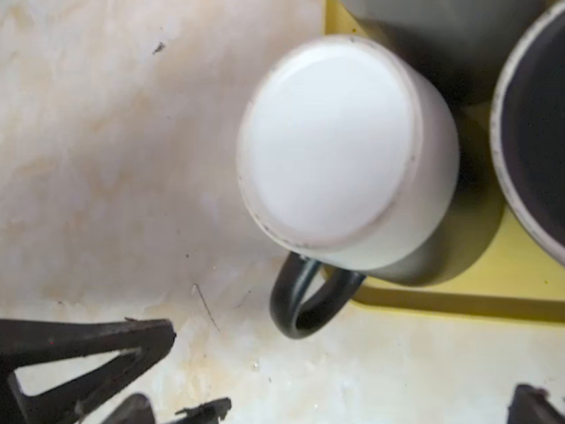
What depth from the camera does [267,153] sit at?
0.15 metres

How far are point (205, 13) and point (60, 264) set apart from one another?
224 mm

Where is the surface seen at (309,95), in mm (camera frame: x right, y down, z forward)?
(9, -37, 146)

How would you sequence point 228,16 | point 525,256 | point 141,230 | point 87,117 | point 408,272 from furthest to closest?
point 87,117 > point 141,230 > point 228,16 > point 525,256 > point 408,272

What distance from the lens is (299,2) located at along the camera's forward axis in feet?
0.93

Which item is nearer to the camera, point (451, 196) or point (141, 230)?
point (451, 196)

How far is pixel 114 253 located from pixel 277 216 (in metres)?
0.24

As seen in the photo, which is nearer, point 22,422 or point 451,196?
point 451,196

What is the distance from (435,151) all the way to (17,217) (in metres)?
0.42

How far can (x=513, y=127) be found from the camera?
4.49 inches

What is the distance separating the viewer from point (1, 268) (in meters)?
0.44

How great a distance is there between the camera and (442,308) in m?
0.21

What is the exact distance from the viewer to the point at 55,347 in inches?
7.27

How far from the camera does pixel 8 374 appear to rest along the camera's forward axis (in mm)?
183

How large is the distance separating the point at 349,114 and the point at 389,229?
1.39 inches

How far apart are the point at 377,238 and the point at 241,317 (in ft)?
0.55

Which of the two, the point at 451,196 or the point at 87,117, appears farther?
the point at 87,117

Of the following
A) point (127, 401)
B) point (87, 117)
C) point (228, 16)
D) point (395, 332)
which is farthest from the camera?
point (87, 117)

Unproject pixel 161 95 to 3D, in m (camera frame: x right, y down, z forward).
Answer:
(-0.092, -0.085, 0.350)

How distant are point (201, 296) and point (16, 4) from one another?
15.95 inches

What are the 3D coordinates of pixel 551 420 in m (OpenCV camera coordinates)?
(0.048, 0.034, 0.079)

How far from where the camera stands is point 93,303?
0.36 m

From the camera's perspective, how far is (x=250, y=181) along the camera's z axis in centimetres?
15.6
